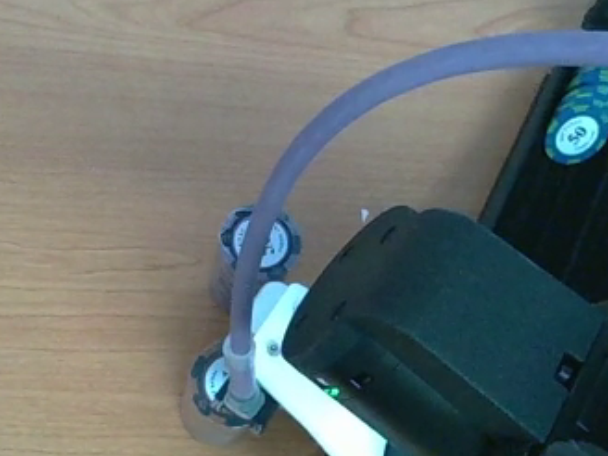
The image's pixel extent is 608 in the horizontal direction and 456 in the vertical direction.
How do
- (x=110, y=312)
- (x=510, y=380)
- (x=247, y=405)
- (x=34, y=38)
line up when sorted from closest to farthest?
1. (x=510, y=380)
2. (x=247, y=405)
3. (x=110, y=312)
4. (x=34, y=38)

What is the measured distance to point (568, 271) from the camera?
449mm

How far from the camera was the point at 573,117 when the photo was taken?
1.518ft

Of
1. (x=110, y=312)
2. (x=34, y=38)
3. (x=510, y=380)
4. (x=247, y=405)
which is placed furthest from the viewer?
(x=34, y=38)

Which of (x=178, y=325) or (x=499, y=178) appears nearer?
(x=178, y=325)

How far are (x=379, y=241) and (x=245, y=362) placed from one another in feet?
0.32

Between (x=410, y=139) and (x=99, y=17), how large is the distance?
0.715 ft

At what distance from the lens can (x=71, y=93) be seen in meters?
0.44

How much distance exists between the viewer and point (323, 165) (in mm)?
455

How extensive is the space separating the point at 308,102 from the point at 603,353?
0.31 m

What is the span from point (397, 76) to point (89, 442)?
0.28 meters

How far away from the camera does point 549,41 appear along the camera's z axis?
160 millimetres

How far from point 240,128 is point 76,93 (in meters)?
0.10

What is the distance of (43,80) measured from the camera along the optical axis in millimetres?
440

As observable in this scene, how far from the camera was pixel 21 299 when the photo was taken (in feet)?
1.27

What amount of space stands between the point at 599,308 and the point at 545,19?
0.39m

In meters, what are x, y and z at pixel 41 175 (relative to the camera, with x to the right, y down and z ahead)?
(-0.156, -0.032, 0.416)

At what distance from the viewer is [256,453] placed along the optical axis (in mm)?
383

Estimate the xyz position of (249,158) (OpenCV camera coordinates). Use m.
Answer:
(-0.035, -0.043, 0.448)

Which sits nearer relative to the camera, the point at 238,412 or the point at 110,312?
the point at 238,412

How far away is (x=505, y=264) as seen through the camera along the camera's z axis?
183 millimetres

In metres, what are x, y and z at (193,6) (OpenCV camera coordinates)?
(-0.074, -0.149, 0.482)

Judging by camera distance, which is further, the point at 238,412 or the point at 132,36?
the point at 132,36
